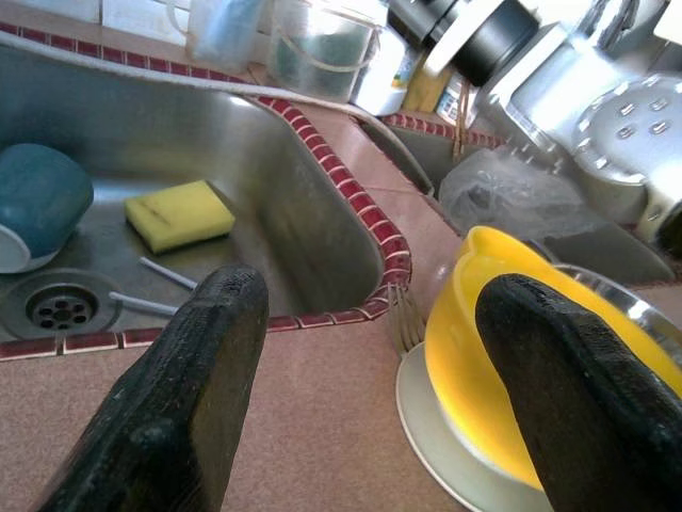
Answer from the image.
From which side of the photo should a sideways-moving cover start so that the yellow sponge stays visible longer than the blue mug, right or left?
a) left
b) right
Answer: a
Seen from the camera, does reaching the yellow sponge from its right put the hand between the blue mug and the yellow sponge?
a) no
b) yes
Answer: a
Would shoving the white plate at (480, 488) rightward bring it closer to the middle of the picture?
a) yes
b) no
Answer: b
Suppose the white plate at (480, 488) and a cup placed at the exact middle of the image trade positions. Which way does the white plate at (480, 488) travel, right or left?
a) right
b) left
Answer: b
